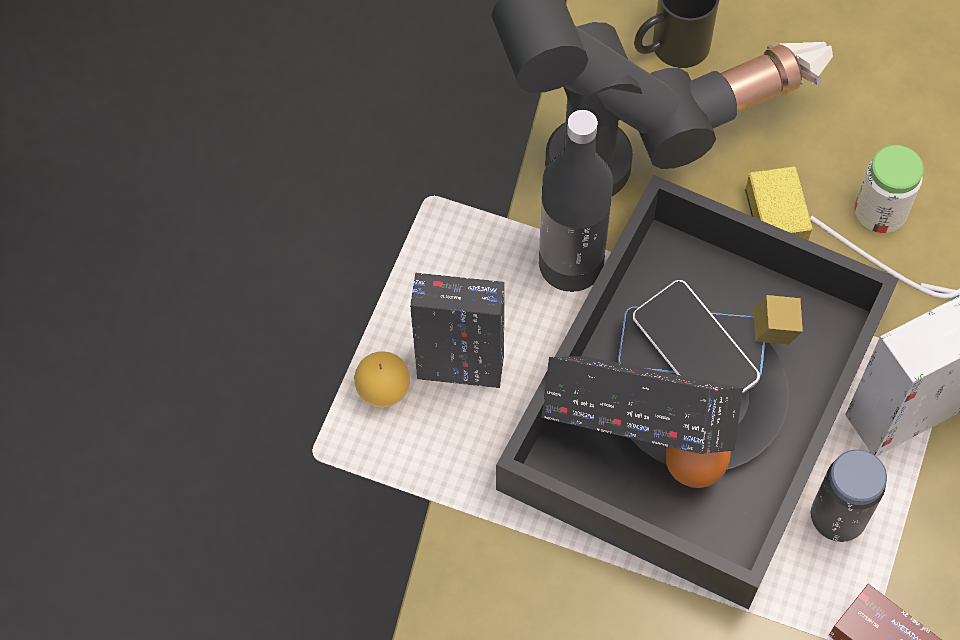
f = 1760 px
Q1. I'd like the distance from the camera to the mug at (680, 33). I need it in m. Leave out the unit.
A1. 2.12

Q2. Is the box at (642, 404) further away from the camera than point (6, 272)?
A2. no

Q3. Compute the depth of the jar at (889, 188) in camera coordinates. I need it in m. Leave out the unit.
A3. 1.98

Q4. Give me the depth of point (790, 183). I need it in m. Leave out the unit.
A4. 2.06

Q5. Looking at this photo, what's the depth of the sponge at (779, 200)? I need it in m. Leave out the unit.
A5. 2.05

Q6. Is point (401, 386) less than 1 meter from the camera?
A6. no

